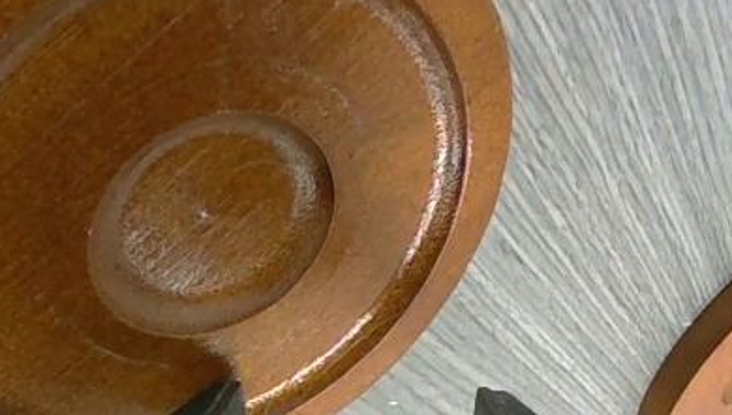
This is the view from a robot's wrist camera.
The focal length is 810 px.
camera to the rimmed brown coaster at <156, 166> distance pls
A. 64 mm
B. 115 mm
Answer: B. 115 mm
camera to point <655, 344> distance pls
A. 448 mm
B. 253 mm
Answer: B. 253 mm
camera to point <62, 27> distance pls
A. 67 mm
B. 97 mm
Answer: B. 97 mm
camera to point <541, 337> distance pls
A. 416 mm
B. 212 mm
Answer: B. 212 mm
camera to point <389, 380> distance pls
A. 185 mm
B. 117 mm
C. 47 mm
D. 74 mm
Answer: A. 185 mm
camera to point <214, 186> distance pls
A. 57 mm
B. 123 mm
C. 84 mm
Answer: B. 123 mm
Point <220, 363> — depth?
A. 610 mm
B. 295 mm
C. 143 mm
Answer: C. 143 mm
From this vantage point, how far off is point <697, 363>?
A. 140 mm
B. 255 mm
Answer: B. 255 mm
